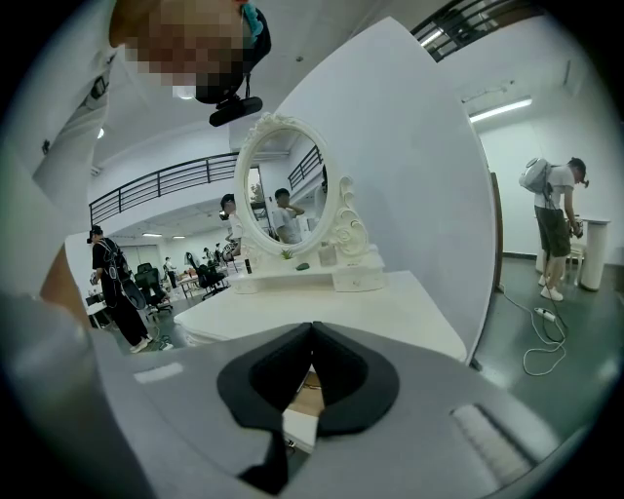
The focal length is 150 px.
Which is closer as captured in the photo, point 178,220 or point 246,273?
point 246,273

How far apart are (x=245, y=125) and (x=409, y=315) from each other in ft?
20.150

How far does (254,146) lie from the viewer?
63.7cm

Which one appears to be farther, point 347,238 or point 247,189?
point 247,189

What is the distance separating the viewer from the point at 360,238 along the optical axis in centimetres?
55.2

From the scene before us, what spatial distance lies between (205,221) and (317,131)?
4.821 metres

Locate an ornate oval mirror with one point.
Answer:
(282, 201)

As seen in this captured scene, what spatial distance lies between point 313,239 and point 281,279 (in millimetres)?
219

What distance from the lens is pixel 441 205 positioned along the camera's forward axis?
466 millimetres

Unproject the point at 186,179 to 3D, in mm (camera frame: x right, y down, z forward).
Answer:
(-3458, -1892, 3131)

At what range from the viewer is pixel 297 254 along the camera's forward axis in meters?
0.631

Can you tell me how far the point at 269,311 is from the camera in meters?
0.470

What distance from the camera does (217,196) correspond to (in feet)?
11.377

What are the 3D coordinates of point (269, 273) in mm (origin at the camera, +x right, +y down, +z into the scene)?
(-184, 110, 622)

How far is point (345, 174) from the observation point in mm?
524

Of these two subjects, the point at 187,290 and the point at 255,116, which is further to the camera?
the point at 255,116

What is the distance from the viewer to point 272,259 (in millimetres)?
703

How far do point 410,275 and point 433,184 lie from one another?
381 millimetres
